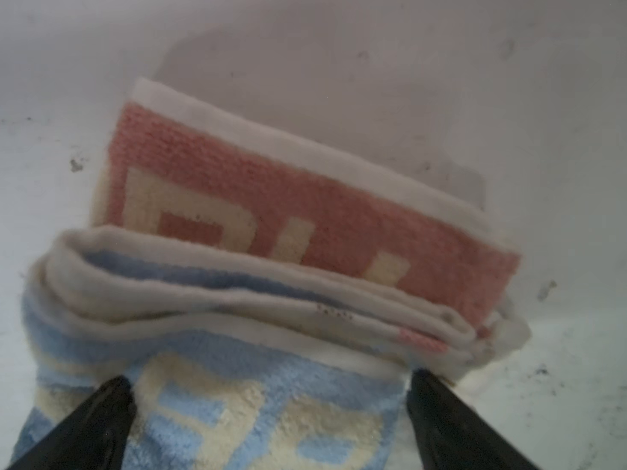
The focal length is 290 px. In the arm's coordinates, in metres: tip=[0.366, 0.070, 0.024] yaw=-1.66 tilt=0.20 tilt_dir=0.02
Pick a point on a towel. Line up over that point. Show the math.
Towel: pixel (263, 402)
Spot straight below the gripper: (272, 386)
Error right in the image ≈ -0.002 m
Error up in the image ≈ 0.005 m (measured parallel to the ground, though from here the point appears below the landing spot)
Image right, in the arm's axes = (cos(yaw), sin(yaw)) = (cos(-1.66), sin(-1.66)) = (-0.089, -0.996)
Image up, in the arm's axes = (-sin(yaw), cos(yaw)) = (0.996, -0.089)
Move = error right * image right + error up * image up = -0.002 * (-0.089, -0.996) + 0.005 * (0.996, -0.089) = (0.005, 0.002) m
Goal = tip + move = (0.366, 0.070) + (0.005, 0.002) = (0.371, 0.072) m
Length of the move = sqrt(0.005^2 + 0.002^2) = 0.005 m
Lined up already (within 0.02 m)? 0.005 < 0.02, so yes
